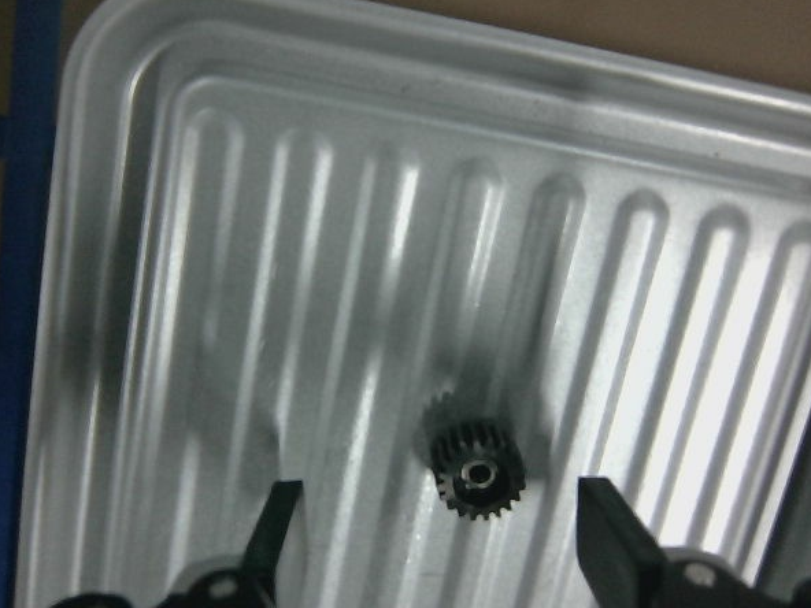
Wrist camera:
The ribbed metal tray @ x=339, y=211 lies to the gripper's left.
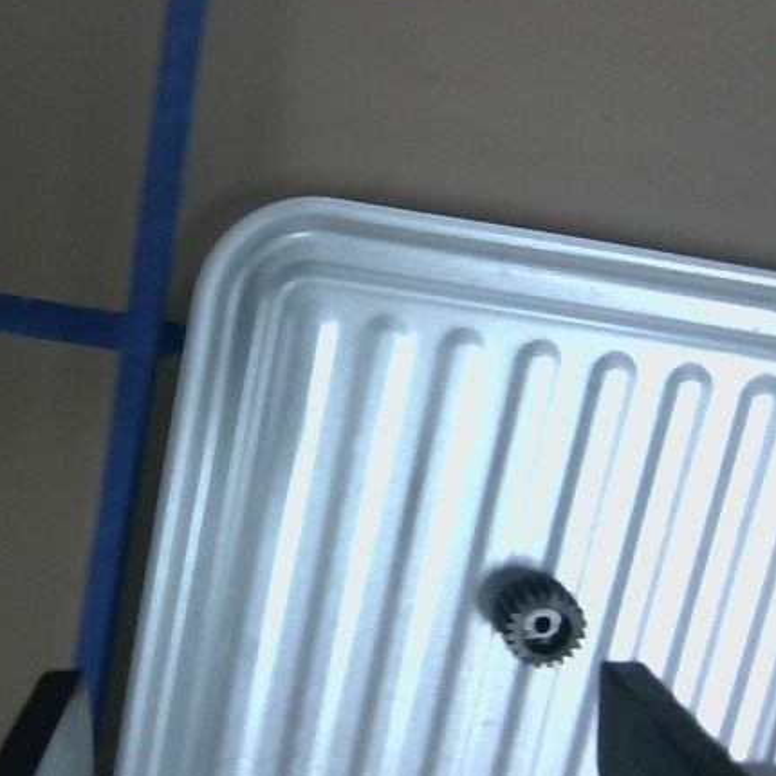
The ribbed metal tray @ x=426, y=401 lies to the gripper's right.
